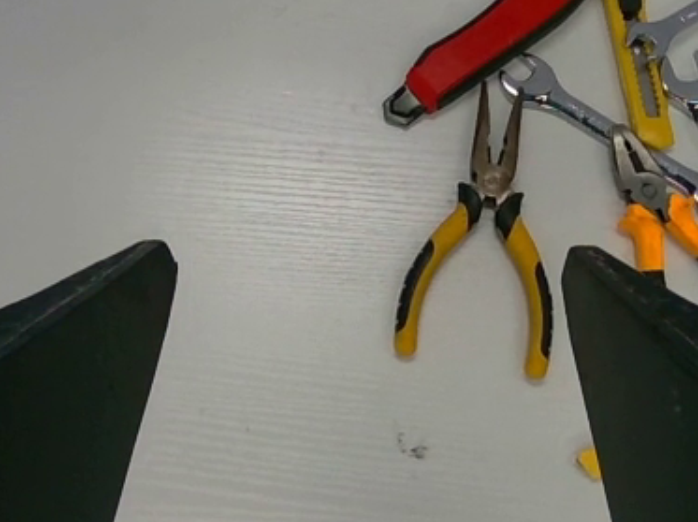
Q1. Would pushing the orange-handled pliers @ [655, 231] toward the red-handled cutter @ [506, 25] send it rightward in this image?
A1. No.

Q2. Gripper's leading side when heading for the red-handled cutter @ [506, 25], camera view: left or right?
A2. Right.

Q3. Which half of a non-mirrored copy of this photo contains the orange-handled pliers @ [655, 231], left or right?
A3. Right.

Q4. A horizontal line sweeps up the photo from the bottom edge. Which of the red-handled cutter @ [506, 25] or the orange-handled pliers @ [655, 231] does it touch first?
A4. The orange-handled pliers.

